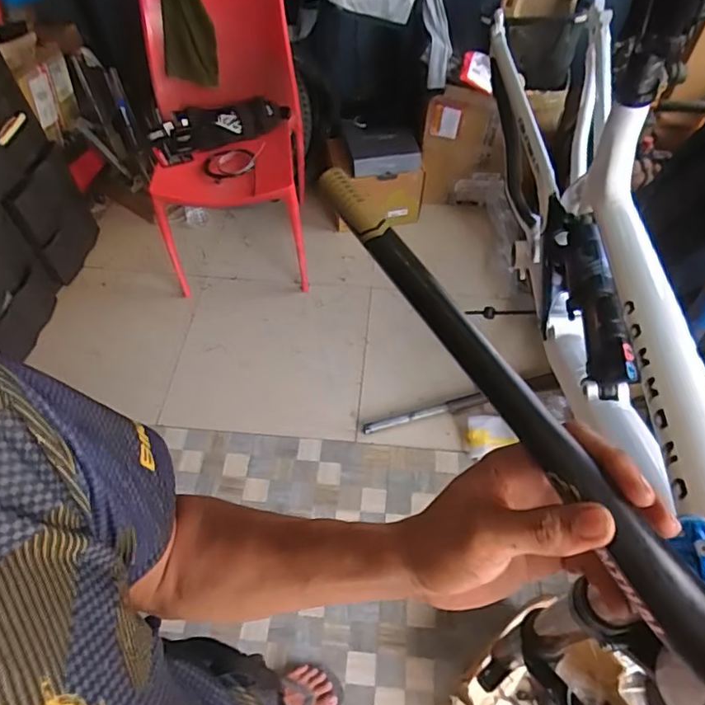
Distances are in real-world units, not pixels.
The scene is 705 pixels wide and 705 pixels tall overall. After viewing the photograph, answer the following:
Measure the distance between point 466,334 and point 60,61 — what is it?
2012 mm

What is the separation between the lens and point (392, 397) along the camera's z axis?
166.6 centimetres

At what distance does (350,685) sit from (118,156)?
187.2cm

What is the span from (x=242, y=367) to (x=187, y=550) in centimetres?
136.4

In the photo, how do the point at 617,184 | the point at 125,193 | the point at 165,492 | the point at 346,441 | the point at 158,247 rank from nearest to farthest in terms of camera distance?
the point at 165,492 → the point at 617,184 → the point at 346,441 → the point at 158,247 → the point at 125,193

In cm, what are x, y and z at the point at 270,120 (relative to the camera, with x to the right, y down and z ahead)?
(-24.7, -70.3, 164.1)

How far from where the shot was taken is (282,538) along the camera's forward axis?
0.372 m

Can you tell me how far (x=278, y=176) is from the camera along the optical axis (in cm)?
156.1

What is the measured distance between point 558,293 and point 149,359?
136.1 cm

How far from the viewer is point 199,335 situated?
1805 mm

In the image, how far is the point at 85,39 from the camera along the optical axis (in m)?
1.955

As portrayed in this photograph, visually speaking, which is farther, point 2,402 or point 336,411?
point 336,411

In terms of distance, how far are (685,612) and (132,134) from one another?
214.3 centimetres

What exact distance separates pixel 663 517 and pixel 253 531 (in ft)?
0.835

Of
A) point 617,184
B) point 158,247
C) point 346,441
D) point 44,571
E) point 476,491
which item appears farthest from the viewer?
point 158,247

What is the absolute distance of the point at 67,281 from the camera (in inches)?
74.81

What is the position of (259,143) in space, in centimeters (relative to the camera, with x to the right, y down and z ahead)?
(-27.2, -61.1, 158.6)

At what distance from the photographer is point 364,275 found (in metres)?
1.878

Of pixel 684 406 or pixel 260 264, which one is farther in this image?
pixel 260 264

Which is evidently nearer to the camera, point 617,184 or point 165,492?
point 165,492

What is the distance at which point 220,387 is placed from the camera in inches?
66.91

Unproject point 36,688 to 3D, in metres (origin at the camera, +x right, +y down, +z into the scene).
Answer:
(-0.116, 0.123, 0.203)

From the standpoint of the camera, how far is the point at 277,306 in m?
1.849
